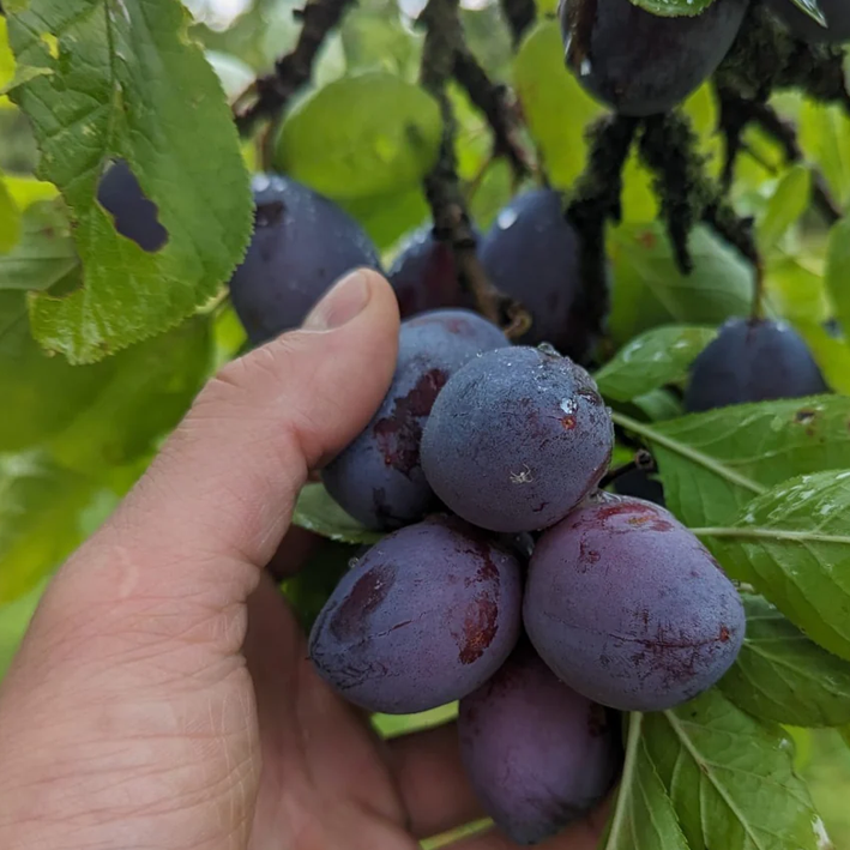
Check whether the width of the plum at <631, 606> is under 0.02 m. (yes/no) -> no
